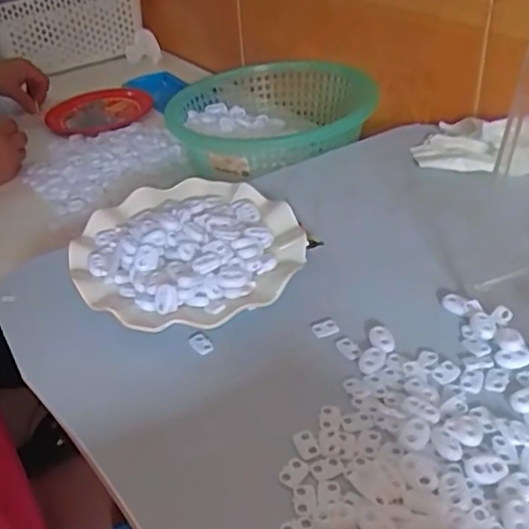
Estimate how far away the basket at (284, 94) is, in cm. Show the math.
Edges: (181, 144), (372, 78)
Real size ≈ 23.4 cm
Size in pixels = √((372 - 181)² + (144 - 78)²) = 202 px
Focal length ≈ 630 px
Depth = focal length × real size / size in pixels = 630 × 23.4 / 202 = 73.0 cm
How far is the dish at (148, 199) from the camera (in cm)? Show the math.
Edges: (68, 260), (307, 248)
Real size ≈ 19.0 cm
Size in pixels = √((307 - 68)² + (260 - 248)²) = 239 px
Depth = focal length × real size / size in pixels = 630 × 19.0 / 239 = 50.1 cm
